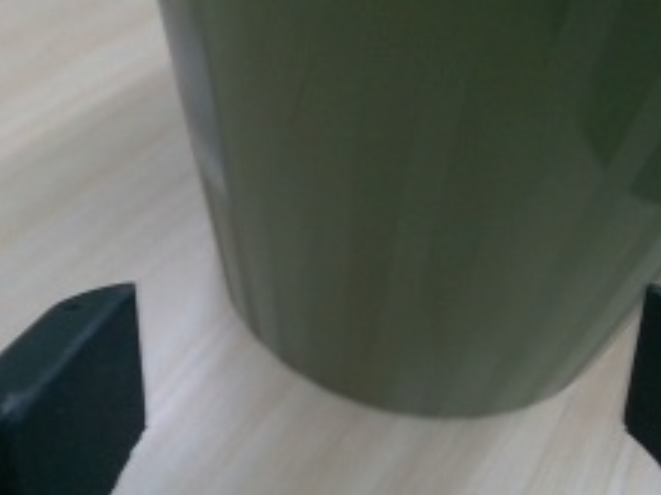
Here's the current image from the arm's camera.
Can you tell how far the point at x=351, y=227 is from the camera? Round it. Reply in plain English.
The depth is 16 cm.

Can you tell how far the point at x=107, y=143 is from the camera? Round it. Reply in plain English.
The depth is 31 cm.

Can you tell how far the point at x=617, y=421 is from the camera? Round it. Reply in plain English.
The depth is 22 cm.

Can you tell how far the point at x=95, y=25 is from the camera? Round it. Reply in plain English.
The depth is 38 cm.

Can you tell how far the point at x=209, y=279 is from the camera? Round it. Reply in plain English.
The depth is 26 cm.

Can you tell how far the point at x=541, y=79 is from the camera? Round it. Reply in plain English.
The depth is 12 cm.

